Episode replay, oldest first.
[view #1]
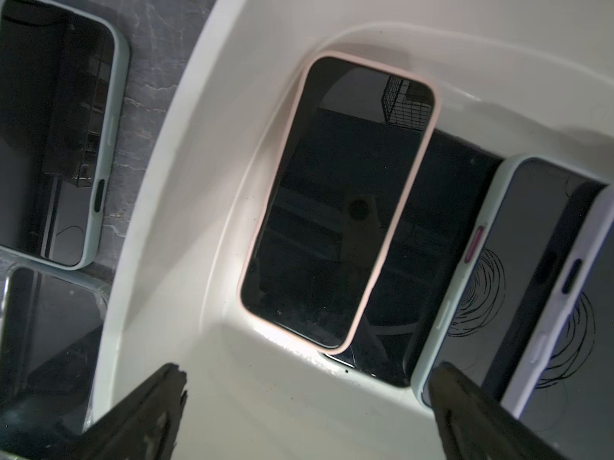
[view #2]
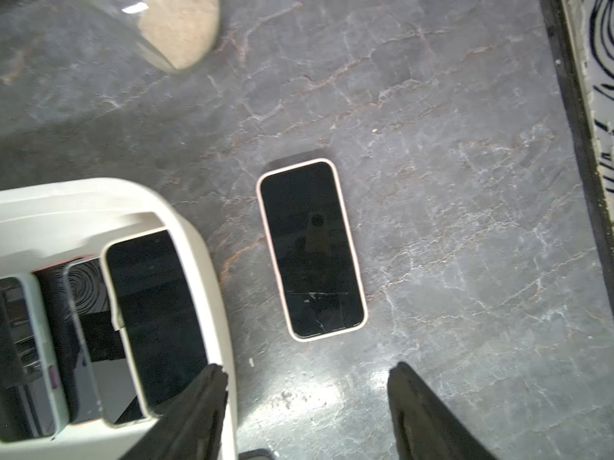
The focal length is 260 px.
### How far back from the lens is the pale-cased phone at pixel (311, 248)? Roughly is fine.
about 24 centimeters

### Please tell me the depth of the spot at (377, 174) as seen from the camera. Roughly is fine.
about 24 centimeters

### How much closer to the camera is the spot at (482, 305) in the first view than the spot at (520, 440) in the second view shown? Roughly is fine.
9 centimeters

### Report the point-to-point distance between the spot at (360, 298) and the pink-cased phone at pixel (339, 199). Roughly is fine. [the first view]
about 5 centimeters

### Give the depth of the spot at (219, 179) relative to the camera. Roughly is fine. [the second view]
about 25 centimeters

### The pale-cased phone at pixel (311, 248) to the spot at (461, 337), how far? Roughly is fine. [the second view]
about 16 centimeters

